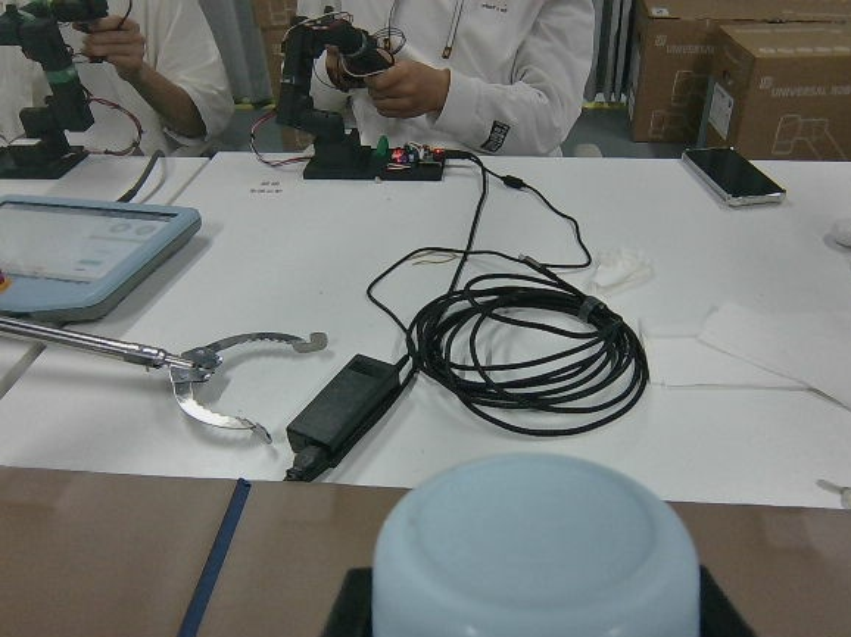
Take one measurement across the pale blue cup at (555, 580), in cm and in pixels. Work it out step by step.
Real size ≈ 5.6 cm
Edge pixels: (373, 580), (698, 580)
Apparent size = 698 − 373 = 325 px
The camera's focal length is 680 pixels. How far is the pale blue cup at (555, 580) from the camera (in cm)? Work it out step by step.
Distance from the camera = focal length × real size / apparent size = 680 × 5.6 / 325 = 11.7 cm
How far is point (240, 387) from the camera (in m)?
0.638
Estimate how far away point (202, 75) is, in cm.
132.3
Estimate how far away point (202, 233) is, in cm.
86.3
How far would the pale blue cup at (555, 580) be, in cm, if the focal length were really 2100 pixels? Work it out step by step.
Distance from the camera = focal length × real size / apparent size = 2100 × 5.6 / 325 = 36.2 cm
